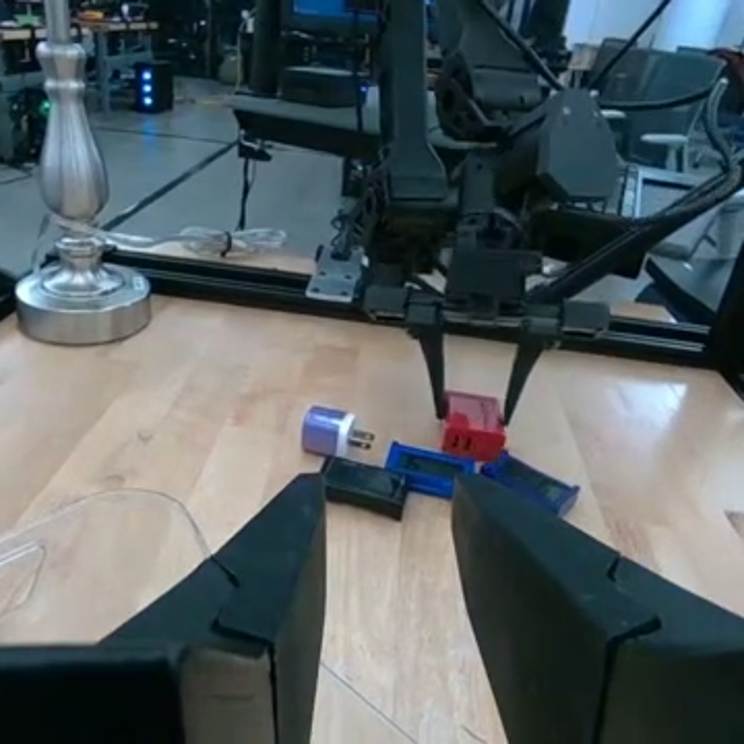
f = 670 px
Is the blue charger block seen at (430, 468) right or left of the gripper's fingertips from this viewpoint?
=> right
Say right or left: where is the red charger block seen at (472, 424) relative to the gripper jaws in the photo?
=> right
